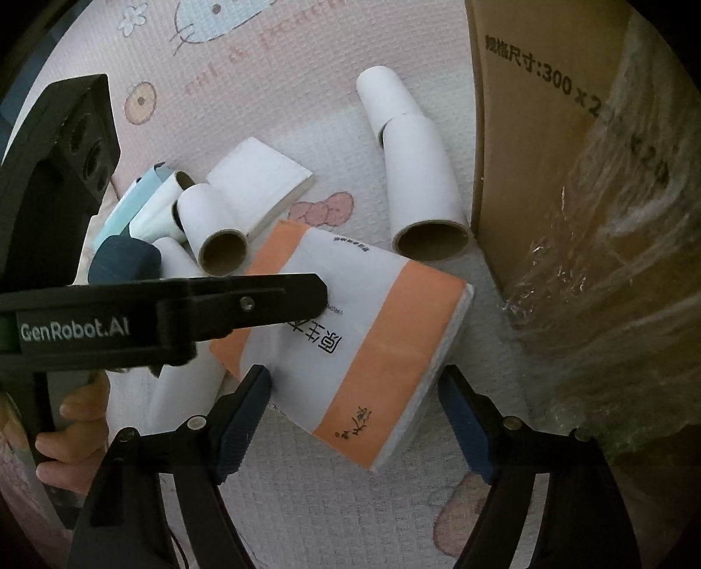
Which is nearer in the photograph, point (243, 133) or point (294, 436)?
point (294, 436)

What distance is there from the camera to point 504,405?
14.0 cm

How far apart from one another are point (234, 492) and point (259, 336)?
0.569 ft

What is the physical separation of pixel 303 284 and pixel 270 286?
16 millimetres

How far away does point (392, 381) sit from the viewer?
0.10m

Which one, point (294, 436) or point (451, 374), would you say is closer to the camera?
point (451, 374)

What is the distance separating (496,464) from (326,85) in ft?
1.17

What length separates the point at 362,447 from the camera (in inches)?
3.93

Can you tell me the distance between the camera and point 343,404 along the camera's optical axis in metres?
0.11

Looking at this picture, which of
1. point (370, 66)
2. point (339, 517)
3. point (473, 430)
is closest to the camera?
point (473, 430)

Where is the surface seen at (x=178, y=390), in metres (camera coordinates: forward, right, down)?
(0.147, -0.117, 0.066)

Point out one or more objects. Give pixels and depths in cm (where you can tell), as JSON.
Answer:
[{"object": "pack", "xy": [373, 331], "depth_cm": 11.3}, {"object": "box", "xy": [547, 174]}]

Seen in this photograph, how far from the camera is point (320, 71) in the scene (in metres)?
0.23

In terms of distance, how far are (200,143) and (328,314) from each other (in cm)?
30.1

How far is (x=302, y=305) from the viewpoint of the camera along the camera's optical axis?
0.11 m

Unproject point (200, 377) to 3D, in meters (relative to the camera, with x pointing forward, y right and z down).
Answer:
(0.158, -0.104, 0.057)

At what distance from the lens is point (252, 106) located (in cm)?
24.8

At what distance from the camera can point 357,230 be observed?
0.705 ft
